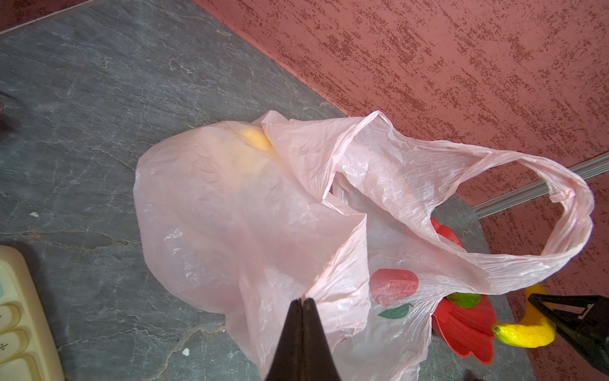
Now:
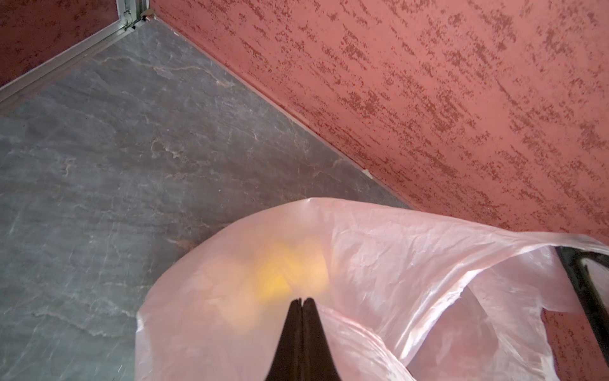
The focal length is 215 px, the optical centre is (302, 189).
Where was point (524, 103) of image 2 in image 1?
[463, 24]
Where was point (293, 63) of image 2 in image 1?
[279, 14]
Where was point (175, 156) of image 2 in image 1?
[188, 72]
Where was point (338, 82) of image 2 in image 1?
[318, 27]
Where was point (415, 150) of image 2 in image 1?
[387, 87]
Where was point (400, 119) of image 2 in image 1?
[372, 56]
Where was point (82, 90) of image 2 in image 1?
[112, 16]
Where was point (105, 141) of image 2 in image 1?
[133, 52]
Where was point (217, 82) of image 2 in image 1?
[217, 31]
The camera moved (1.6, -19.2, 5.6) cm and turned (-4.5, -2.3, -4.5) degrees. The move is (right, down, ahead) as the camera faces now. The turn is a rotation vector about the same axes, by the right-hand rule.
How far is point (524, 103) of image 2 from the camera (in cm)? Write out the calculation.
Same point in image 1: (463, 24)
Lens distortion: small, but non-square pixels can throw off triangulation
Estimated depth ≈ 34.4 cm
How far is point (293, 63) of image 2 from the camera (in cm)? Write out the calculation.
Same point in image 1: (279, 14)
Lens distortion: small, but non-square pixels can throw off triangulation
Estimated depth ≈ 40.1 cm
